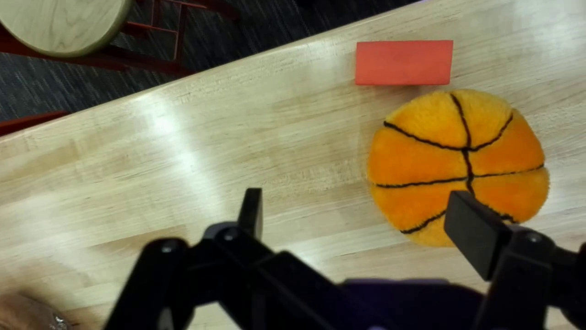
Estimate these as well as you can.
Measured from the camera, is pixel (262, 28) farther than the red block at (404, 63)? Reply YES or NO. YES.
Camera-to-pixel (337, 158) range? Approx. 35.9 cm.
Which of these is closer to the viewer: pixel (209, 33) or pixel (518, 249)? Pixel (518, 249).
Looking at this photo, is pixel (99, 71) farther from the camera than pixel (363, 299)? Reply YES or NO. YES.
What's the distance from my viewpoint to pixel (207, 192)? Approx. 38.7 cm.
